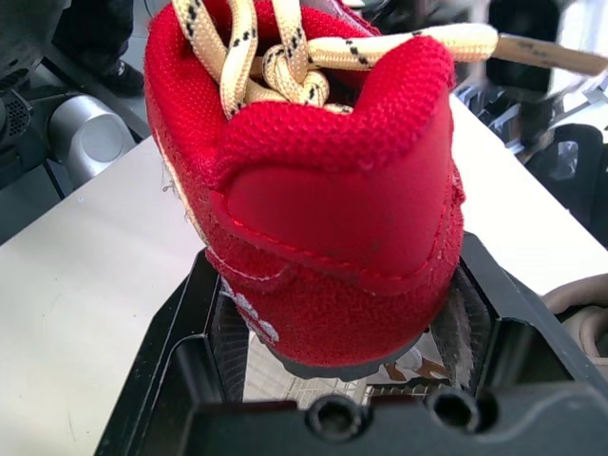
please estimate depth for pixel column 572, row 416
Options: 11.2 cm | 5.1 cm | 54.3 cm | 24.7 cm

5.1 cm

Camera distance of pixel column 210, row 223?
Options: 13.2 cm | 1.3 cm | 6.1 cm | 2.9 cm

6.1 cm

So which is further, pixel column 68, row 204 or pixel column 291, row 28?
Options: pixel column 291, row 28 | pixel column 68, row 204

pixel column 68, row 204

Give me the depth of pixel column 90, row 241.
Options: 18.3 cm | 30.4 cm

30.4 cm

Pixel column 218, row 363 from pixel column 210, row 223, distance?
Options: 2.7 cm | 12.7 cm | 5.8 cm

2.7 cm

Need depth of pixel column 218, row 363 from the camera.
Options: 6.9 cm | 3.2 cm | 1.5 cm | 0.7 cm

6.9 cm

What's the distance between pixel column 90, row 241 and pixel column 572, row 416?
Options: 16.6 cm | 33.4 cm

33.4 cm

